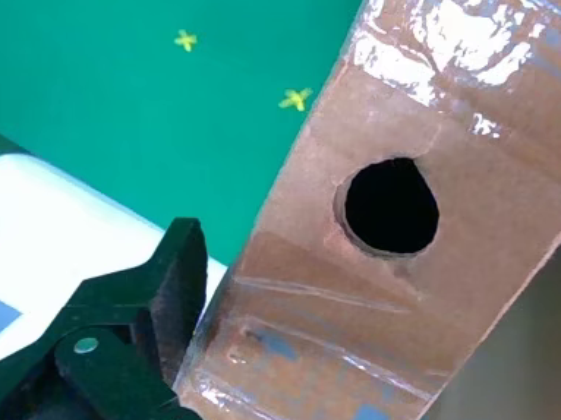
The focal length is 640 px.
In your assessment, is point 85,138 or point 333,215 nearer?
point 333,215

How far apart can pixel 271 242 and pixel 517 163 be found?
0.046 metres

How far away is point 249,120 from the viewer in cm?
37.5

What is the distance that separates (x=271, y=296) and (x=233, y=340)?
0.014 metres

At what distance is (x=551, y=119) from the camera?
9.7 centimetres

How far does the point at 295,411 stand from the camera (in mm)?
133

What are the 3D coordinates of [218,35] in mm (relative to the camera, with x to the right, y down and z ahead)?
(-33, -96, 358)

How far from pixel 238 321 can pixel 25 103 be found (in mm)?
337

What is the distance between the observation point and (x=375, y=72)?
10.2 cm

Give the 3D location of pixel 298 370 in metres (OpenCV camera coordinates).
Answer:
(0.004, 0.032, 0.129)

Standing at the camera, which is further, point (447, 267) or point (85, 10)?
point (85, 10)

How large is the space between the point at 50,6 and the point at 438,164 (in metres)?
0.337

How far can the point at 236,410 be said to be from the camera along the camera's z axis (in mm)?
138

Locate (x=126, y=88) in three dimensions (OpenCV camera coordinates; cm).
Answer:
(-8.9, -7.2, 39.1)

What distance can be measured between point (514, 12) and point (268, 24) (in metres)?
0.266

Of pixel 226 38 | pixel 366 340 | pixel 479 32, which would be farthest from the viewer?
pixel 226 38

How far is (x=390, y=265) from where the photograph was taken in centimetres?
11.4

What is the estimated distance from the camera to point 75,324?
11.4cm

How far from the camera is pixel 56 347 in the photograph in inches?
4.24

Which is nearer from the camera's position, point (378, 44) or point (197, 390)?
point (378, 44)

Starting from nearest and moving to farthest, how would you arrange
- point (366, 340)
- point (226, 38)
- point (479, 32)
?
point (479, 32) < point (366, 340) < point (226, 38)

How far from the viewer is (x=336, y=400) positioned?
0.129 metres
